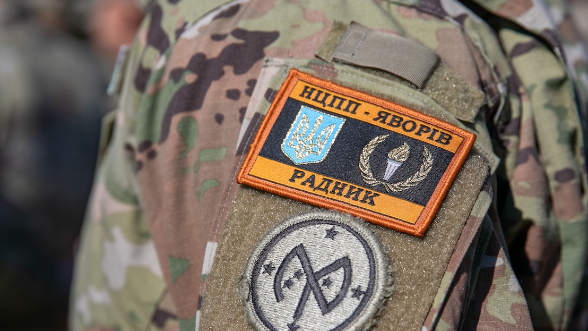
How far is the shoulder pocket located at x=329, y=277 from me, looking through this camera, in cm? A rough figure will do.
Roughly 47 cm from the viewpoint.
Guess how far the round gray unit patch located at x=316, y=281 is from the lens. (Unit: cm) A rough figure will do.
It's roughly 47 cm from the lens.
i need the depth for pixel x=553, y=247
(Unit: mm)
535 mm or so.
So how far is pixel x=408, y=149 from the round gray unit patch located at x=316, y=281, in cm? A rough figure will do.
That's roughly 7 cm.
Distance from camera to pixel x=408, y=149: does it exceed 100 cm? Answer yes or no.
No
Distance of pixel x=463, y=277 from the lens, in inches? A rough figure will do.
It's 18 in away.
